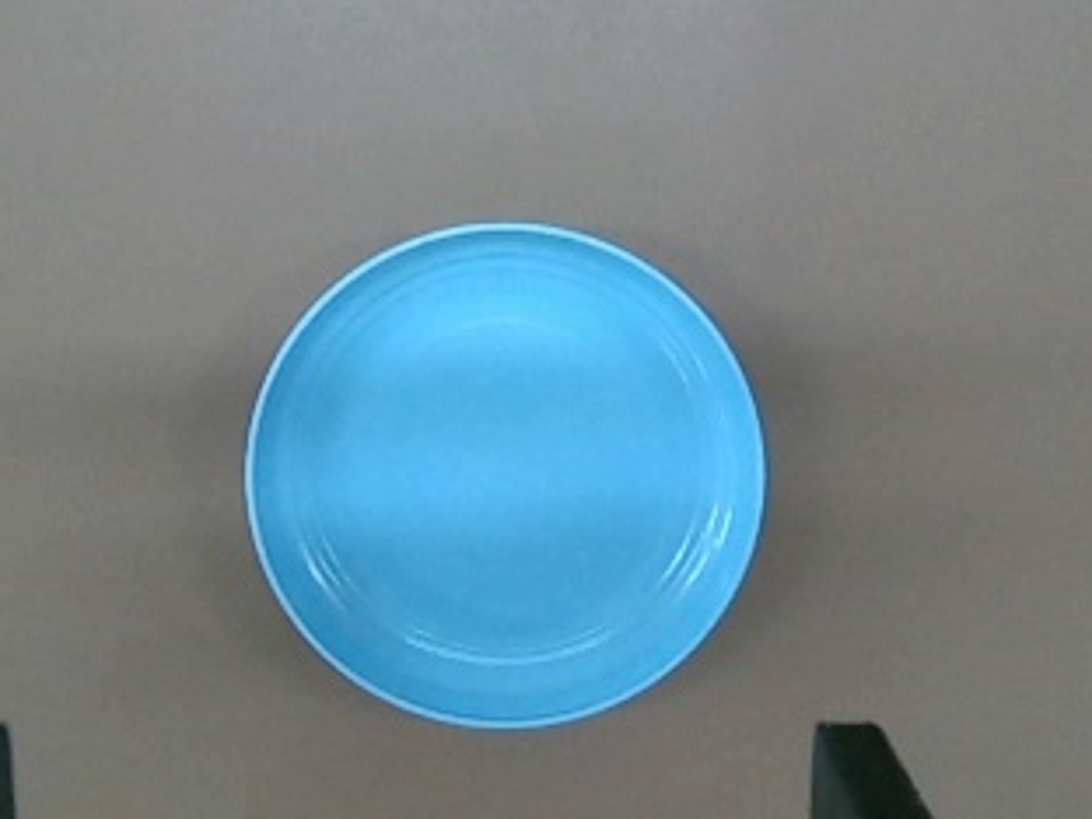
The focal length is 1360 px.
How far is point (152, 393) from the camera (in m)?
0.537
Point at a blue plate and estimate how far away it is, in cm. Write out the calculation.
Location: (502, 435)
Edge pixels: (250, 476), (764, 476)
Size in the image = 764 - 250 = 514 px
True size: about 19.6 cm
Distance = focal length * true size / size in the image = 1360 * 19.6 / 514 = 51.9 cm
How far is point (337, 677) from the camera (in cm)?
54.9
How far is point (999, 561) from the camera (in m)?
0.546
